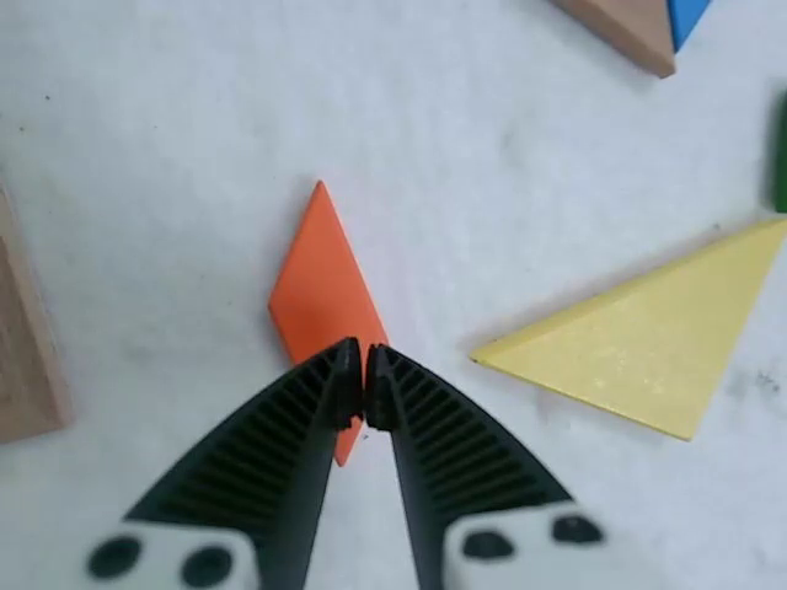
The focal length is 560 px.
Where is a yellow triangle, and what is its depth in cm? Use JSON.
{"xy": [652, 344], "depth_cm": 16.1}
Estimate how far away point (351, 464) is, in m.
0.16
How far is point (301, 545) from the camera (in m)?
0.09
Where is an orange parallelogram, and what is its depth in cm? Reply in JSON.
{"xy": [321, 278], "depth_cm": 15.1}
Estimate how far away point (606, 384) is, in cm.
16.0
